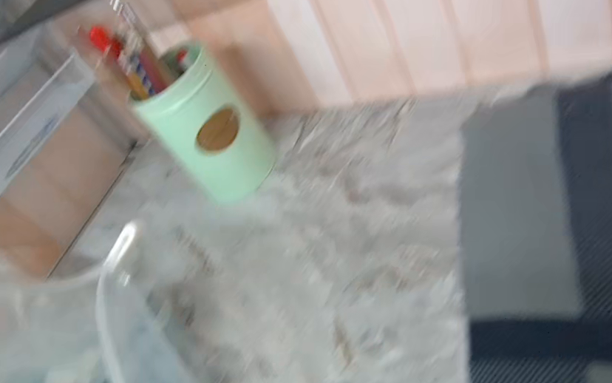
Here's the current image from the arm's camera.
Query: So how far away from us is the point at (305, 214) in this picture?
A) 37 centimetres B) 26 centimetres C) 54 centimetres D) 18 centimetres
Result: C) 54 centimetres
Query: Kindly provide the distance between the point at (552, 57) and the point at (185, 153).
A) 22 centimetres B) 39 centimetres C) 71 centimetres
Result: B) 39 centimetres
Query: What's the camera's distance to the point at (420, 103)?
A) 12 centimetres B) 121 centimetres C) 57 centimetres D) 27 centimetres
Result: C) 57 centimetres
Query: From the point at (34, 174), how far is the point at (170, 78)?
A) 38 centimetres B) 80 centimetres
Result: A) 38 centimetres
